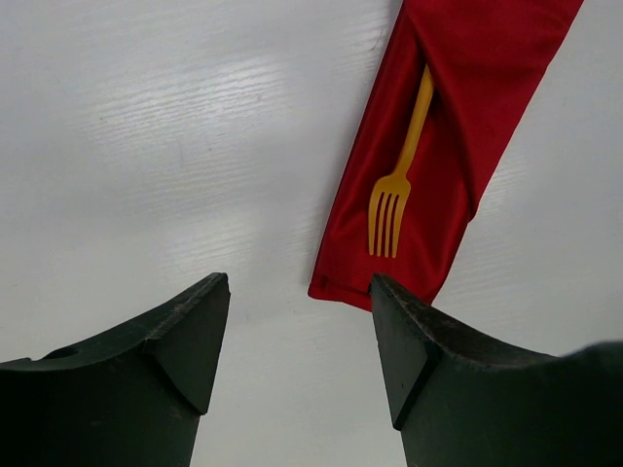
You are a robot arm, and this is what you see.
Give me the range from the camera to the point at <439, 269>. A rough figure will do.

About 0.23 m.

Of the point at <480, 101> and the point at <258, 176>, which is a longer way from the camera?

The point at <258, 176> is further.

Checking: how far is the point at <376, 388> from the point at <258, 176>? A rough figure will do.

approx 0.19 m

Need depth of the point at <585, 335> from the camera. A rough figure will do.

That's 0.28 m.

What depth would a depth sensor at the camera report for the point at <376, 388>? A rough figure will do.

It's about 0.29 m away.

